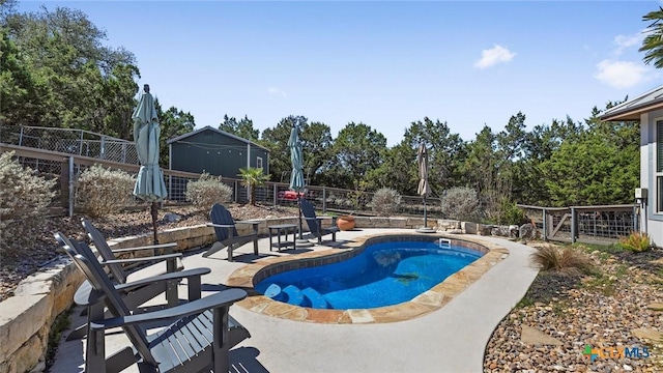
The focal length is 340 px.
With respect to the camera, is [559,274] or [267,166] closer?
[559,274]

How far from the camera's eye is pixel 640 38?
5574 mm

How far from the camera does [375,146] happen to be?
22.4 m

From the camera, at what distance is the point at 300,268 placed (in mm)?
6273

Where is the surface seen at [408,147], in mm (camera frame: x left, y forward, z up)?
(-4310, 18750, 2169)

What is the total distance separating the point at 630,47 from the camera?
8258 millimetres

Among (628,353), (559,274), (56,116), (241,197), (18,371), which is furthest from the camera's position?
(56,116)

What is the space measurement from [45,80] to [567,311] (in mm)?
20001

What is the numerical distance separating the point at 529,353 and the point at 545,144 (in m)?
19.1

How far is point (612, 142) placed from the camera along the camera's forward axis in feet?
51.4

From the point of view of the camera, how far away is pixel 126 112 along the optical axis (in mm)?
19656

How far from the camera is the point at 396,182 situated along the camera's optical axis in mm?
18328

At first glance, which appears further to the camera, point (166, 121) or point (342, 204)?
point (166, 121)

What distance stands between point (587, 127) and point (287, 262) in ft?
66.0

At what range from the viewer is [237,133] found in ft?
118

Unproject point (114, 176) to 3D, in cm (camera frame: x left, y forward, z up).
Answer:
(425, 657, 19)

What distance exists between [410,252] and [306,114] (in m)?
20.8

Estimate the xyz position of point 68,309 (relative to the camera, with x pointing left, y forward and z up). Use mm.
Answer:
(2817, 3602, -1317)

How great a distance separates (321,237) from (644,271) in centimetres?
623

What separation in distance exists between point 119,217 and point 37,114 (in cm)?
1108

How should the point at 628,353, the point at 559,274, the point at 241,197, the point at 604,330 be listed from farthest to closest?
the point at 241,197 → the point at 559,274 → the point at 604,330 → the point at 628,353

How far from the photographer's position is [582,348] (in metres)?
2.92
